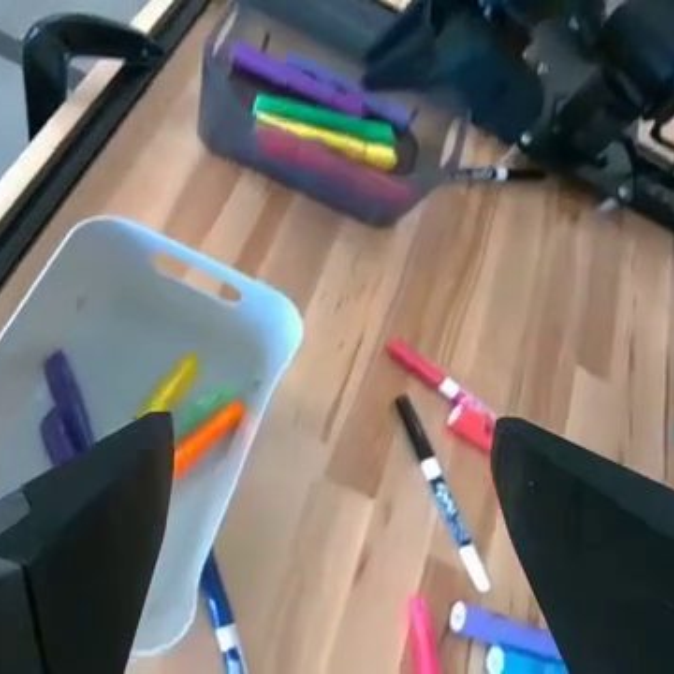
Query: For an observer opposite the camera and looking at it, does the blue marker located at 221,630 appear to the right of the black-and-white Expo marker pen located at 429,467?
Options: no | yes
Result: yes
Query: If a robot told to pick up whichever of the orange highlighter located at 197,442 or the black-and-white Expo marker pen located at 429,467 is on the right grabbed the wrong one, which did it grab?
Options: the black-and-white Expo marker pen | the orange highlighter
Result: the orange highlighter
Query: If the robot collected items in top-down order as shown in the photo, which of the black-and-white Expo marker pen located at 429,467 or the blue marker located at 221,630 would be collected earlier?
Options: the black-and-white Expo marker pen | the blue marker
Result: the black-and-white Expo marker pen
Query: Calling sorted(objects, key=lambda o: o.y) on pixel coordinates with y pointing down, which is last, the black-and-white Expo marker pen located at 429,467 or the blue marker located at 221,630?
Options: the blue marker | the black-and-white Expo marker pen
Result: the blue marker
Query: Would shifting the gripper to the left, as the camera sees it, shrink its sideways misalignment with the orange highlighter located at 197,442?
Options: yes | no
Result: yes
